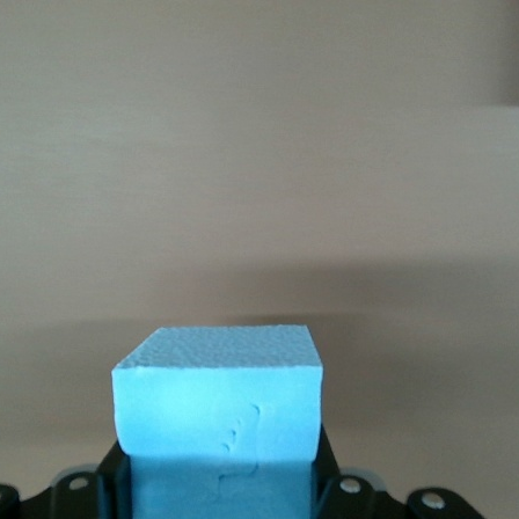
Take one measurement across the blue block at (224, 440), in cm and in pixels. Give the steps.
Real size ≈ 5.4 cm
Edges: (119, 440), (318, 440)
Size in the image = 318 − 119 = 199 px
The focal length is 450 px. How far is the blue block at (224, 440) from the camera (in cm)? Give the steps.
Distance from the camera = focal length × real size / size in the image = 450 × 5.4 / 199 = 12.2 cm
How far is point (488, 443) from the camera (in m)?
0.28
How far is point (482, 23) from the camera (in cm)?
24.5
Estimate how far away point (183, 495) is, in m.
0.12
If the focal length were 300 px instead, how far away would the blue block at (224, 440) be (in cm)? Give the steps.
Distance from the camera = focal length × real size / size in the image = 300 × 5.4 / 199 = 8.1 cm
